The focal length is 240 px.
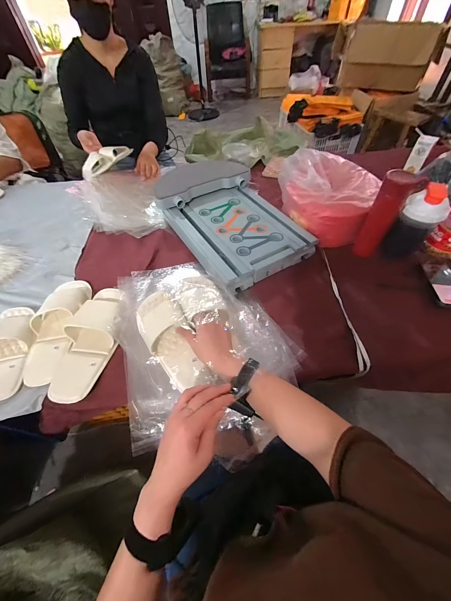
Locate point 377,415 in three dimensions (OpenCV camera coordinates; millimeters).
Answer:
(681, 514, 1093)

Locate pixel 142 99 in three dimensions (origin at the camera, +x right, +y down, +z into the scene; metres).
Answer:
(-0.403, -0.971, 1.183)

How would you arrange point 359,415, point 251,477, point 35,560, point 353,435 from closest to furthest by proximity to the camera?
point 353,435, point 251,477, point 35,560, point 359,415

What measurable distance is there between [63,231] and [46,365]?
0.559 metres

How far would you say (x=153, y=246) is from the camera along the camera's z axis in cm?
79.5

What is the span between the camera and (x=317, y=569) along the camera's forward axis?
0.233 m

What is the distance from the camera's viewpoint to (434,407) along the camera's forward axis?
3.638 ft

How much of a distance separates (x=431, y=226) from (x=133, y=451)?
843 mm

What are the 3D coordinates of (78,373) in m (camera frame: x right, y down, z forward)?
(-0.316, 0.158, 0.524)

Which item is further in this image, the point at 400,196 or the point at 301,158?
the point at 301,158

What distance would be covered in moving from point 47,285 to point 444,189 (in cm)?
105.6

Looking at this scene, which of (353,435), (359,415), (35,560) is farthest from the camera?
(359,415)

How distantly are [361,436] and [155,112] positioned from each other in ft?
5.047

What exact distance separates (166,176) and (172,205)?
0.095 meters

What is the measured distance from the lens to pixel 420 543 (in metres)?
0.215

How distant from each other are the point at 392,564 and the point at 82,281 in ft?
2.587

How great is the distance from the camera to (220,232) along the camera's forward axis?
0.723 metres

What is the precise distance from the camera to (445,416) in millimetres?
1099

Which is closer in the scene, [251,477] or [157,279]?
[251,477]

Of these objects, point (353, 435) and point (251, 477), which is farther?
point (251, 477)

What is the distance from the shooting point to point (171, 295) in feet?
1.850

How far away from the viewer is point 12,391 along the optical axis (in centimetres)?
53.6

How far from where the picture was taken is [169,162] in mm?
1329
